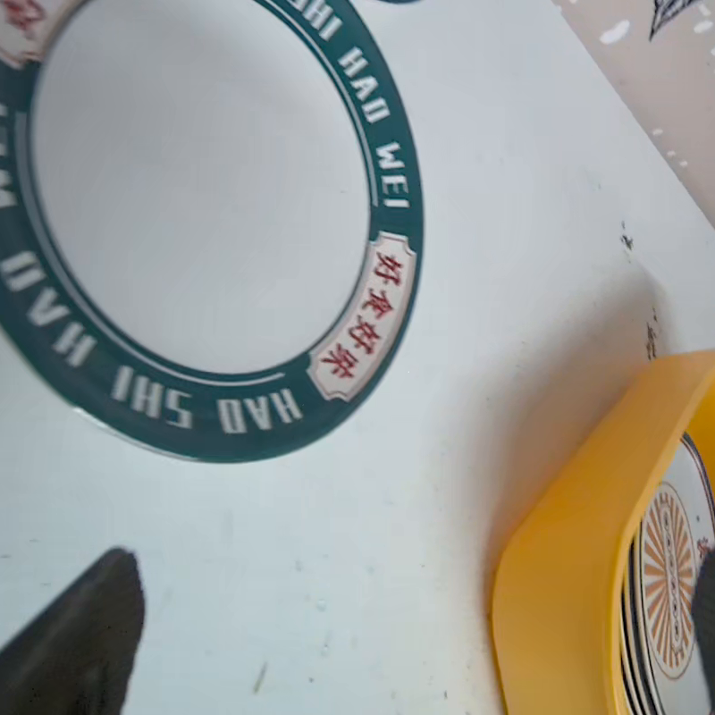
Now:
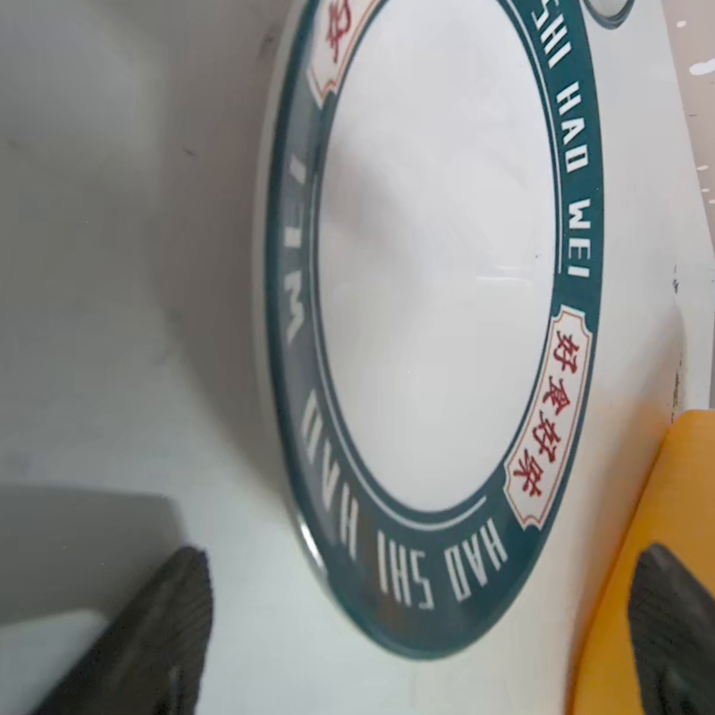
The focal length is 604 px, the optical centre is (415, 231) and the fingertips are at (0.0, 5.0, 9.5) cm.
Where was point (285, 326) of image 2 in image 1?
out of view
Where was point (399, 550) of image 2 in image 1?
[152, 384]
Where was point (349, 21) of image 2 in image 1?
[42, 13]
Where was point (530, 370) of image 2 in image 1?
[346, 284]
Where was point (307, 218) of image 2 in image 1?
[9, 142]
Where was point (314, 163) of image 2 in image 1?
[15, 105]
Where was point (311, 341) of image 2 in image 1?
[21, 224]
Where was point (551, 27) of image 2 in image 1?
[313, 7]
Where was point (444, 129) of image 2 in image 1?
[186, 90]
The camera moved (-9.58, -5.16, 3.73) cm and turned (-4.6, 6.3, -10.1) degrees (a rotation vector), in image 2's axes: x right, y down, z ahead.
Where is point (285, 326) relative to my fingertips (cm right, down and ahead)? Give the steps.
In image 1: out of view, so can't triangulate
Depth: about 8.9 cm
Right of the camera = (x - centre x) * depth / focal length = (285 - 415) * 8.9 / 604 = -1.9 cm
Down from the camera = (y - centre y) * depth / focal length = (326 - 231) * 8.9 / 604 = 1.4 cm
From the fingertips = (right, down, depth) - fingertips = (-1.9, 1.4, 8.9) - (0.0, 5.0, 9.5) = (-1.9, -3.6, -0.6) cm
Between the fingers? no
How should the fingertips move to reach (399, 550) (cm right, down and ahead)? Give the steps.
In image 1: (152, 384)
Lens distortion: small
Corrected for the turn = (152, 384) rotated by (4.6, -6.3, 10.1) degrees = (53, 285)
Disparity in x = 53 - 399 = -346 px
Pixels from centre = 53 - 415 = -362 px
Depth = (focal length * move right - pixels from centre * move ahead) / disparity = (604 * (-9.58) - (-362) * 3.73) / (-346) = (-5786.32 - (-1350.26)) / (-346) = -4436.06 / (-346) = 12.8 cm
Right of the camera: about -0.4 cm
Down from the camera: about 6.3 cm
From the fingertips = (right, down, depth) - fingertips = (-0.4, 6.3, 12.8) - (0.0, 5.0, 9.5) = (-0.4, 1.3, 3.3) cm
Between the fingers? no
